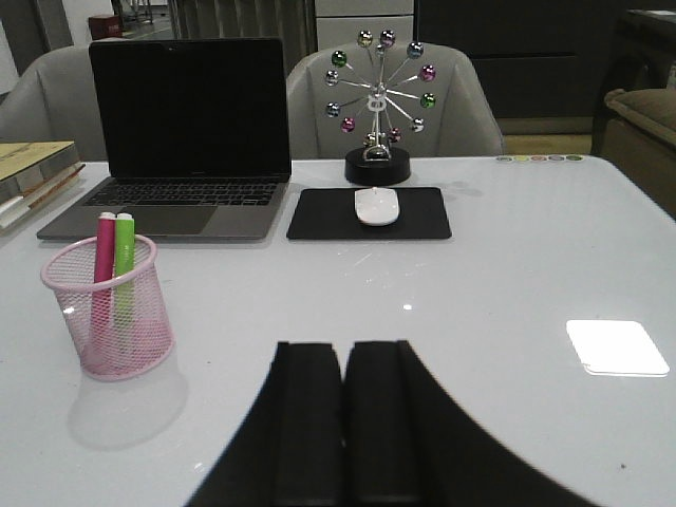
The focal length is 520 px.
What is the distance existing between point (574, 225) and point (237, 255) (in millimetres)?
419

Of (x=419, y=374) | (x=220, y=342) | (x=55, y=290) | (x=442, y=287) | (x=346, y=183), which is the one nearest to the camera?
(x=419, y=374)

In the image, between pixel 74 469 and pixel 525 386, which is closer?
pixel 74 469

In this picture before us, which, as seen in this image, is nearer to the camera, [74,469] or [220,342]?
[74,469]

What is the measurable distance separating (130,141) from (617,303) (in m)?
0.717

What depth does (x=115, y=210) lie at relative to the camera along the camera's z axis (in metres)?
0.734

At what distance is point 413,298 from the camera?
0.533 metres

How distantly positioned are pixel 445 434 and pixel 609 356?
430 mm

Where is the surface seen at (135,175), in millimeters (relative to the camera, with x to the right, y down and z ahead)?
(-324, -107, 851)

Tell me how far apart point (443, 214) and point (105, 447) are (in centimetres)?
47.5

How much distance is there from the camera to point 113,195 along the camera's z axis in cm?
78.1

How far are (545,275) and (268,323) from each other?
0.979 ft

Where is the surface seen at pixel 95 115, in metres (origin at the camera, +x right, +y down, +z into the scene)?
(-0.546, -0.287, 1.198)

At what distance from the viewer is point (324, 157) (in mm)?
1072

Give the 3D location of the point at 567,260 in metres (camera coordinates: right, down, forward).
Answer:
(0.260, 0.021, 0.584)

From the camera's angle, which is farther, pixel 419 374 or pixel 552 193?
pixel 552 193

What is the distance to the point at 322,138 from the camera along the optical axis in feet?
3.489

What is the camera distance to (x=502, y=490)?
0.224ft

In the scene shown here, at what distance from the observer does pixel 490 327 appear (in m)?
0.487

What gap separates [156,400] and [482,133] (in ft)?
2.355

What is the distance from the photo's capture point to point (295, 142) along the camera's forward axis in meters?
1.019

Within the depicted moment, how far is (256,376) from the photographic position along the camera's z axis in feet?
1.459

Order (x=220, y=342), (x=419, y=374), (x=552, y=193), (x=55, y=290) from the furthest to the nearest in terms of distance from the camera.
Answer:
(x=552, y=193) → (x=220, y=342) → (x=55, y=290) → (x=419, y=374)
